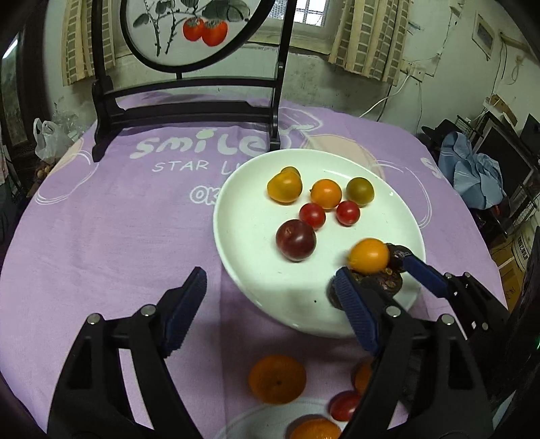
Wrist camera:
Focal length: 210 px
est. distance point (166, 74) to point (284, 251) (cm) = 98.6
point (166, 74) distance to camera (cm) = 71.0
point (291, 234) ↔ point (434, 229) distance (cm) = 26.0
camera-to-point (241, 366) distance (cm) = 13.9
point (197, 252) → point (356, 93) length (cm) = 104.3
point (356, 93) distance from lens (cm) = 84.7
